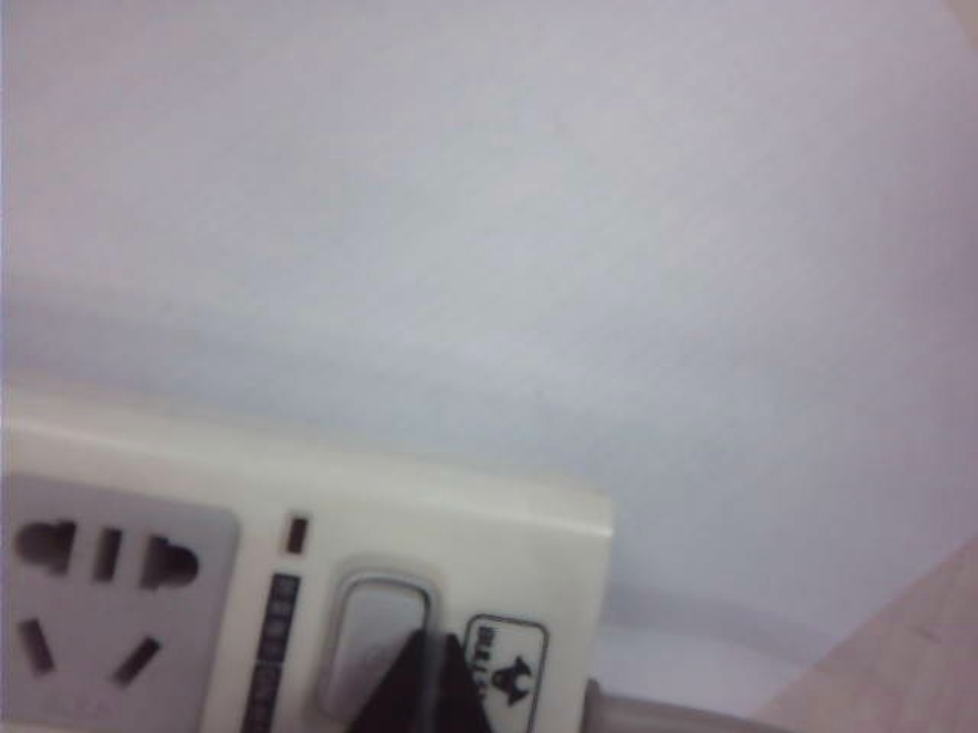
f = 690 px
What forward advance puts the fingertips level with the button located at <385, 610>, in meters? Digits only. 0.008
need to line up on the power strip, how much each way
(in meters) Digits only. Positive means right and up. [-0.032, +0.005]
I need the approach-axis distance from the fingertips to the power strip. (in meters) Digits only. 0.008
